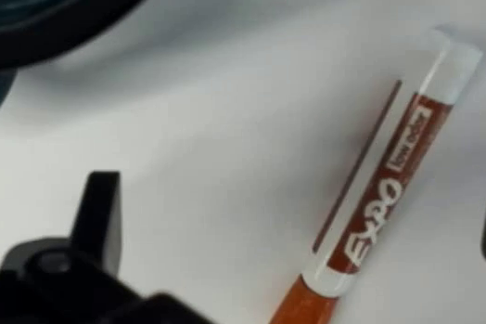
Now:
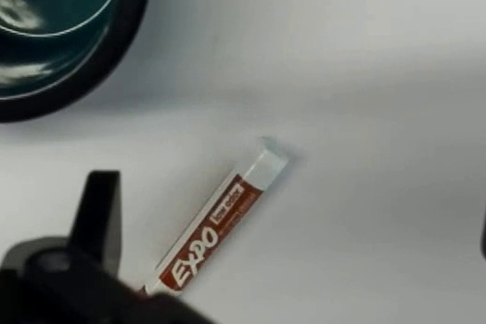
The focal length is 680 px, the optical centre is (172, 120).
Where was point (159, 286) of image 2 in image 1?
[322, 272]
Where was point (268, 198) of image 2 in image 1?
[457, 117]
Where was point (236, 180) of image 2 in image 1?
[416, 100]
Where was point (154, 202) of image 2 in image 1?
[290, 160]
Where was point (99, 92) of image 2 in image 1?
[176, 17]
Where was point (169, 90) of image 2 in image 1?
out of view
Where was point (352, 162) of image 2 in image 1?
out of view
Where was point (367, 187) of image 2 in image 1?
out of view
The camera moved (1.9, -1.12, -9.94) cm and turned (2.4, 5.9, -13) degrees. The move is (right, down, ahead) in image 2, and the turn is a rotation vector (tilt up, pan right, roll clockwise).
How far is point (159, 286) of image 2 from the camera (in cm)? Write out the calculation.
Same point in image 1: (322, 272)
Lens distortion: small
Without the rotation = (322, 272) rotated by (-2.4, -5.9, 13) degrees = (211, 322)
Shift in x = 211 - 159 = 52 px
Pixels from centre = 211 - 172 = 39 px
Depth = (focal length × move right - pixels from centre × move ahead) / shift = (680 × 1.9 - 39 × (-9.94)) / 52 = (1292 - (-387.66)) / 52 = 1679.66 / 52 = 32.3 cm
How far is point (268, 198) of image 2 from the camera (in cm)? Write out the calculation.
Same point in image 1: (457, 117)
Lens distortion: small
Without the rotation = (457, 117) rotated by (-2.4, -5.9, 13) degrees = (369, 199)
Shift in x = 369 - 268 = 101 px
Pixels from centre = 369 - 172 = 197 px
Depth = (focal length × move right - pixels from centre × move ahead) / shift = (680 × 1.9 - 197 × (-9.94)) / 101 = (1292 - (-1958.18)) / 101 = 3250.18 / 101 = 32.2 cm
